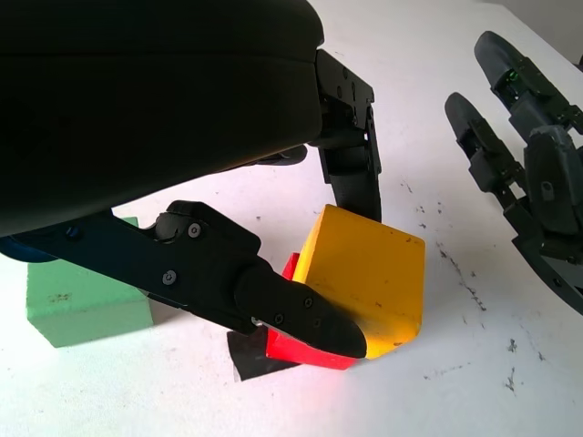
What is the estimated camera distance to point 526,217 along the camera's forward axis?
220 millimetres

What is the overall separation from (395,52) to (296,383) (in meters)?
0.481

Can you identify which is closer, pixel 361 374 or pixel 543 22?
pixel 361 374

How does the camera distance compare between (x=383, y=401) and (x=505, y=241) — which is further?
(x=505, y=241)

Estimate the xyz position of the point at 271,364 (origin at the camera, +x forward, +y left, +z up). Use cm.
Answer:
(20.9, 1.2, -8.7)

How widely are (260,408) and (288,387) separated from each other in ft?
0.064

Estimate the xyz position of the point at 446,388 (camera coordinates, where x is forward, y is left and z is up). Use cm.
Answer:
(23.5, -10.4, -11.5)

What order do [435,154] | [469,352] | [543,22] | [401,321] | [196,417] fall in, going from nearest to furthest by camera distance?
[401,321], [196,417], [469,352], [435,154], [543,22]

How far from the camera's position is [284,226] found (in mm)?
279

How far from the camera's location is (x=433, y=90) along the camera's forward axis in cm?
48.0

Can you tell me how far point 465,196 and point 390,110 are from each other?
0.441 feet

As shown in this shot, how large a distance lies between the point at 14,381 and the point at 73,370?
0.026m

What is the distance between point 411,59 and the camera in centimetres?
51.8

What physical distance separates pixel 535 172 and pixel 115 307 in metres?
0.205

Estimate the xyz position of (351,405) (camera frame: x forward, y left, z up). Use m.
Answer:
(0.210, -0.036, -0.112)

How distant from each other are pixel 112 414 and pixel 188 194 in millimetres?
152

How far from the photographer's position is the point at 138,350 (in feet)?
0.646

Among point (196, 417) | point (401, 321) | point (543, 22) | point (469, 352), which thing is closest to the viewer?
point (401, 321)

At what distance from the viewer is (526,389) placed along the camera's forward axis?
25.2cm

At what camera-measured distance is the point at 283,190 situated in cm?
30.2

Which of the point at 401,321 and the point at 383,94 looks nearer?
the point at 401,321

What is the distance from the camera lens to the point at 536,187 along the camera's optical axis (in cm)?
16.6

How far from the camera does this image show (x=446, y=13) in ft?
2.213
